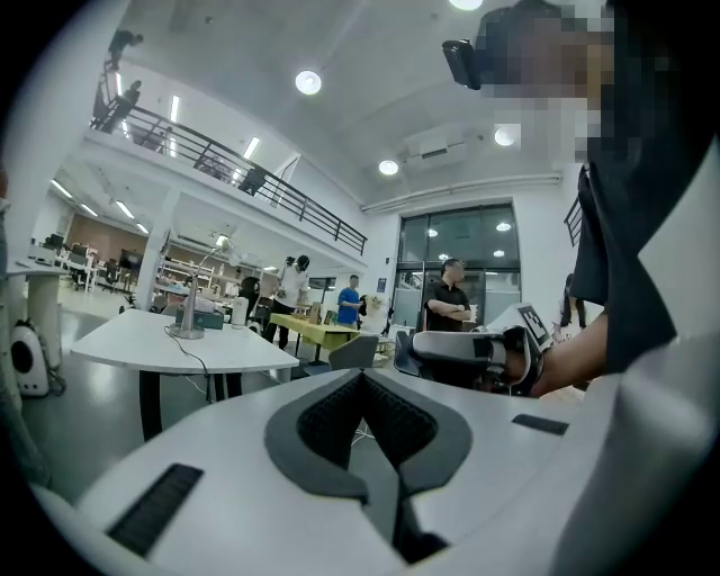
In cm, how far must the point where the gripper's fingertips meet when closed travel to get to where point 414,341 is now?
7.1

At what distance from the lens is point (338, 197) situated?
5046 mm

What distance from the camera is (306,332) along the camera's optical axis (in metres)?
1.776

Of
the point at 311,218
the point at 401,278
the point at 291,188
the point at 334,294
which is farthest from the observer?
the point at 334,294

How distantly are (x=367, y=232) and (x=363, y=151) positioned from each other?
2718 millimetres

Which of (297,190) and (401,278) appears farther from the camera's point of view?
(401,278)

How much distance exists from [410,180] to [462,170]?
5.330 feet

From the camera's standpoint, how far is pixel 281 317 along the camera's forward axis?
2.101m

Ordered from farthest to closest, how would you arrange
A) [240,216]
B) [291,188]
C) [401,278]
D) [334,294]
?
[334,294] → [401,278] → [291,188] → [240,216]

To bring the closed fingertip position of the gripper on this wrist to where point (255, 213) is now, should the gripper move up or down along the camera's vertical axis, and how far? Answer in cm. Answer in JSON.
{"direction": "up", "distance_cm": 154.1}

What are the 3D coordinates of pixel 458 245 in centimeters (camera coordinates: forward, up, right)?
(441.2, 117.9, 282.4)

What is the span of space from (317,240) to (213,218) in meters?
2.539

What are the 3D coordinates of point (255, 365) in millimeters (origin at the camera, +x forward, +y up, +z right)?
(448, -240, -317)

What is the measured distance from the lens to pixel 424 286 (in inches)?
184.76

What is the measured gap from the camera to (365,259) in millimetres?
5848

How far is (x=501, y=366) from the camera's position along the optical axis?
0.466 ft

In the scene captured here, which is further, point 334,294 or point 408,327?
point 334,294

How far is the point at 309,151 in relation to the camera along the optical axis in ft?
12.622

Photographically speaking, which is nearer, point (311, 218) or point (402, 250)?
point (311, 218)

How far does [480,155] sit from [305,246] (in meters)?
5.155

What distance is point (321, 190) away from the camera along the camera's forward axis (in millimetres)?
4527

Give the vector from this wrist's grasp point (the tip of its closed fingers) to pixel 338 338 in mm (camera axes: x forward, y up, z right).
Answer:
(2018, -606, -286)

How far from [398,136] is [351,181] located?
82.73 inches

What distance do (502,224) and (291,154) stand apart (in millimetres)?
6450

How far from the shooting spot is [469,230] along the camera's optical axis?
4.309 meters

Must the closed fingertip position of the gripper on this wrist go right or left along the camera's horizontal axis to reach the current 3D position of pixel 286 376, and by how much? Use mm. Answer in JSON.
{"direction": "left", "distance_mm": 924}

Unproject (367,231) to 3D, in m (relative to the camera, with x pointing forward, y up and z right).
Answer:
(6.097, 2.060, 0.280)
